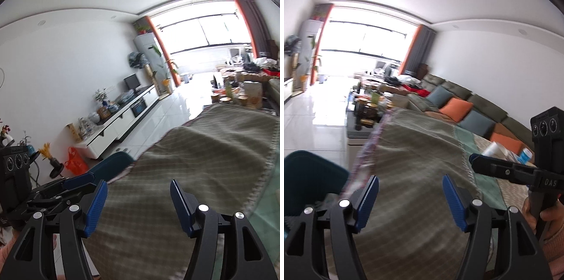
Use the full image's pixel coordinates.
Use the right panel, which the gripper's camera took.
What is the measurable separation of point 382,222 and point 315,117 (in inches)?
76.98

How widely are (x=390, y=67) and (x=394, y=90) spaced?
2334 mm

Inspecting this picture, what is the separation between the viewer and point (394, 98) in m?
1.115

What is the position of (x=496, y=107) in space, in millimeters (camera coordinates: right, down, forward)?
(1064, -480, 1697)

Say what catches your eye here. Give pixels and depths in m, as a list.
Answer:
- cluttered coffee table (366,112): 0.981 m
- olive striped tablecloth (411,155): 0.256 m

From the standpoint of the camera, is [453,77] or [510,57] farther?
[453,77]

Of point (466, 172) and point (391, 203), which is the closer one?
point (391, 203)

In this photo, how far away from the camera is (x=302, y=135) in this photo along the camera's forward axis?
1000 mm

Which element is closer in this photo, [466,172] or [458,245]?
[458,245]

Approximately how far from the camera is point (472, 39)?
212.8cm

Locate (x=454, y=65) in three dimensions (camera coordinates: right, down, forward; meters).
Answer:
(0.719, -1.660, 2.570)

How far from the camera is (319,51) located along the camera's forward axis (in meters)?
1.937

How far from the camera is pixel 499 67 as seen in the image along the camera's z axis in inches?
68.56

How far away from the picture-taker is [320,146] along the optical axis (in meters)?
1.036

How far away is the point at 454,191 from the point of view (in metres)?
0.091

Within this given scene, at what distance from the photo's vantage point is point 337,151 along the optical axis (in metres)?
1.101

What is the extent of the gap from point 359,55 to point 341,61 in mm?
654

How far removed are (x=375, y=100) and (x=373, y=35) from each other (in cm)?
411.8
